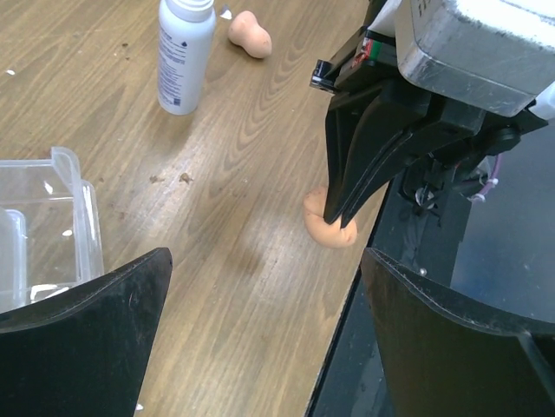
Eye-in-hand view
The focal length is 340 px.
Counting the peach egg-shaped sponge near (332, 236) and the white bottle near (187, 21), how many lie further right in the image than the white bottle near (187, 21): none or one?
one
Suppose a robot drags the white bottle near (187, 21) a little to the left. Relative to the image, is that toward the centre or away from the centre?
away from the centre
